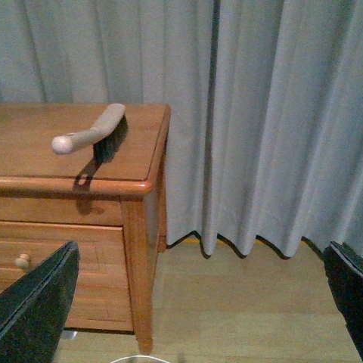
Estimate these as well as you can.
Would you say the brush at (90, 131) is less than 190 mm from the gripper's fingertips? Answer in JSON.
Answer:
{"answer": false}
